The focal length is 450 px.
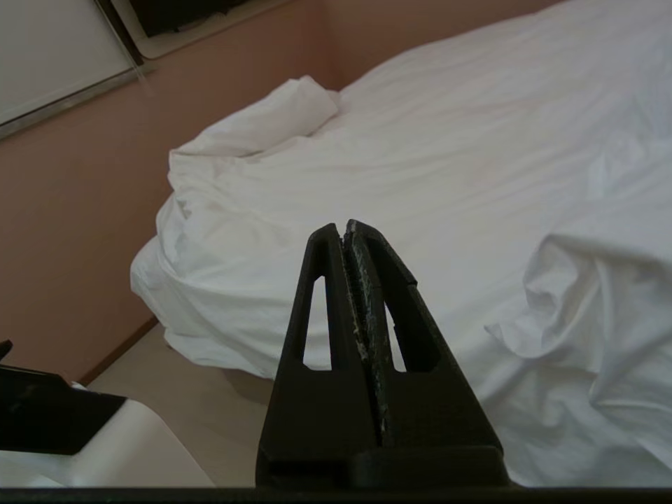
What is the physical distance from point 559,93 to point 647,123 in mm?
412

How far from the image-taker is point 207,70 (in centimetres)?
225.9

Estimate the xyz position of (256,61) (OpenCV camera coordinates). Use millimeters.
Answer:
(-439, -1042, 2468)

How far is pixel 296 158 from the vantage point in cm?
116.4

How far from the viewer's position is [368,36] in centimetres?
270.5

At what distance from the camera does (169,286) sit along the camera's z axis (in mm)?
1147

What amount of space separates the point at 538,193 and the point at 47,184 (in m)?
1.808

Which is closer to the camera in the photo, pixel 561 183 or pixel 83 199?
pixel 561 183

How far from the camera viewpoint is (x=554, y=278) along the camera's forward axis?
408mm

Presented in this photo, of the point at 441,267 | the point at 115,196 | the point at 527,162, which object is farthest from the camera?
the point at 115,196

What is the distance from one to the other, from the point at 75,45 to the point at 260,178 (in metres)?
1.317

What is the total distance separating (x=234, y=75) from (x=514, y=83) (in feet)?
5.545

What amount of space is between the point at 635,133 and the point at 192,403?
1444mm

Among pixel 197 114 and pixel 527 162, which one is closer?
pixel 527 162

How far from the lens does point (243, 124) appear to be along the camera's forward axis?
1.240 m

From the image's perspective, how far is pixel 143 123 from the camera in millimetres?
2027

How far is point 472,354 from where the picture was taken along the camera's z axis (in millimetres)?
509

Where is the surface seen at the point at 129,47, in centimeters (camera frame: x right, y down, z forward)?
(-92.0, -90.8, 196.5)

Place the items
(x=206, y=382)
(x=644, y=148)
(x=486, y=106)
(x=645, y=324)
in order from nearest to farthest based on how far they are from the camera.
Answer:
(x=645, y=324)
(x=644, y=148)
(x=486, y=106)
(x=206, y=382)

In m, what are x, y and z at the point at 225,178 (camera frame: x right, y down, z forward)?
(-0.274, -0.180, 1.101)

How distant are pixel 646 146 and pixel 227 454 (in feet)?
4.002

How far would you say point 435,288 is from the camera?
579 millimetres

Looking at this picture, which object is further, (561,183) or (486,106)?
(486,106)
